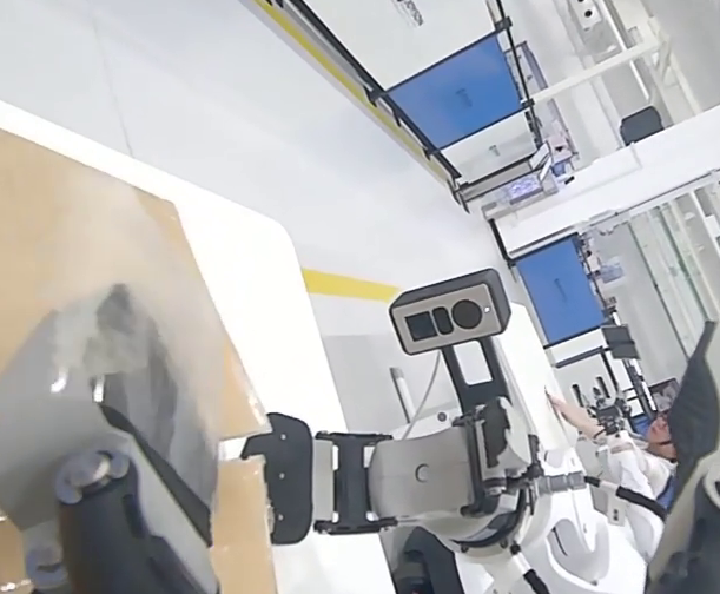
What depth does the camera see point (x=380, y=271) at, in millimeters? about 3025 mm
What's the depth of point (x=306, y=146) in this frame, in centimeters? about 269.6 cm
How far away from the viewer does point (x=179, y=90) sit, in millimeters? about 1877 mm
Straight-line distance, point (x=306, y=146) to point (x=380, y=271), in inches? about 29.7 in
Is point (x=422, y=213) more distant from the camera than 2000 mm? yes
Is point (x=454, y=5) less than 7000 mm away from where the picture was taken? yes
